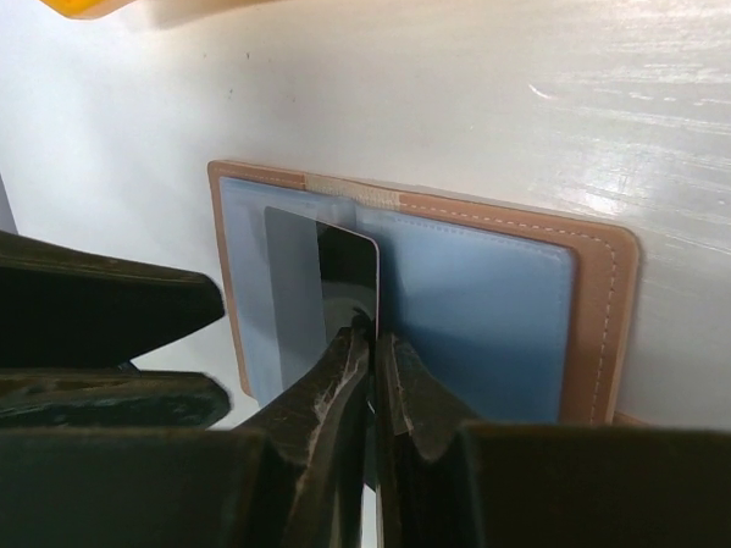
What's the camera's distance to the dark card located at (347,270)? 15.7 centimeters
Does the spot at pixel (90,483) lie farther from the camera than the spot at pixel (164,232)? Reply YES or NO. NO
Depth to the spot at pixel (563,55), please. 9.9 centimeters
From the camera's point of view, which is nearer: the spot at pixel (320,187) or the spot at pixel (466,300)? The spot at pixel (466,300)
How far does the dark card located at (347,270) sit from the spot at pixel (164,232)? 14.6 centimeters
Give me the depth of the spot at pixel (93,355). 17.0 centimeters
